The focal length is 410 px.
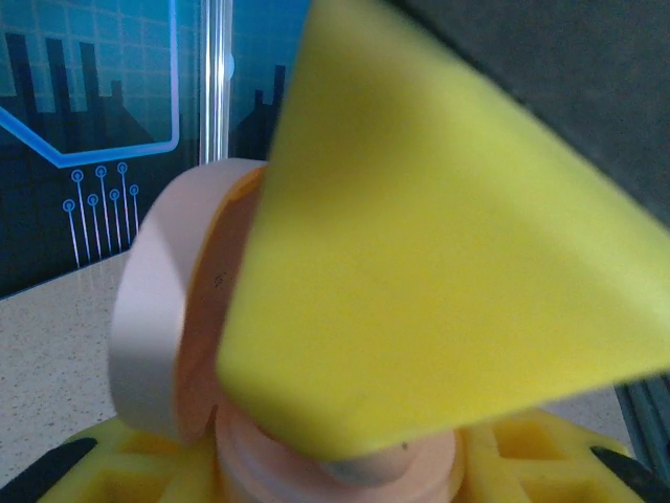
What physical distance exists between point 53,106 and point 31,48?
66 mm

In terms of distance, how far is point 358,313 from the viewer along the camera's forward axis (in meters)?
0.032

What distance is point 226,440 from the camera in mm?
57

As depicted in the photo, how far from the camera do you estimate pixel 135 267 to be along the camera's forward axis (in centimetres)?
4.3

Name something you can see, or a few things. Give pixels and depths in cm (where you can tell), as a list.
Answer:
- pink charging case [335,469]
- lid [157,304]: 4.2 cm

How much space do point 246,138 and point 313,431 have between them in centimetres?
76.9

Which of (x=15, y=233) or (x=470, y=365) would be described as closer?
(x=470, y=365)

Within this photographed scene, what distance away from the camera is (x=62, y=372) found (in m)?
0.396

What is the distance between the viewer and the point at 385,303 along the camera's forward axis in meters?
0.032

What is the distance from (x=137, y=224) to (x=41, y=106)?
0.230 metres

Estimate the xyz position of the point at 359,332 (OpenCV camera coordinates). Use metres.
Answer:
(0.002, 0.007, 0.033)

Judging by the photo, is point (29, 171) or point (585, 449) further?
point (29, 171)

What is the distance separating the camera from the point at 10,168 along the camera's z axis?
48.4 cm

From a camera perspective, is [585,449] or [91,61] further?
[91,61]

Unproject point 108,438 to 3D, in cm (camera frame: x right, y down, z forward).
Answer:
(-3.4, 2.8, 6.1)

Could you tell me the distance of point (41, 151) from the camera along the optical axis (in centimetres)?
51.1

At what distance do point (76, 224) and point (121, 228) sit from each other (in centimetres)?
7.8

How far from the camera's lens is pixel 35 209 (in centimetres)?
52.3
